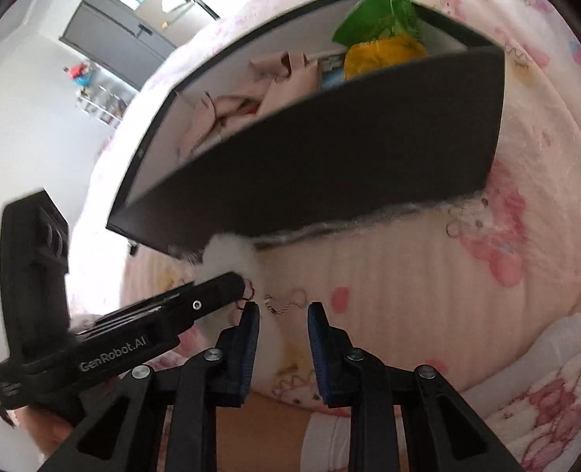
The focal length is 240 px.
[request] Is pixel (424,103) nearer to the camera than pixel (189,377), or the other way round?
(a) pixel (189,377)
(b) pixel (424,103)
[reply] (a)
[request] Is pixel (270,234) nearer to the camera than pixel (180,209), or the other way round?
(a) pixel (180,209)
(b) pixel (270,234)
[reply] (a)
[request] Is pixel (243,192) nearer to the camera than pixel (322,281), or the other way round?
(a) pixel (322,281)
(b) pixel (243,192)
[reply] (b)
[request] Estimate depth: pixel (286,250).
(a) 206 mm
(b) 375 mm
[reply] (a)
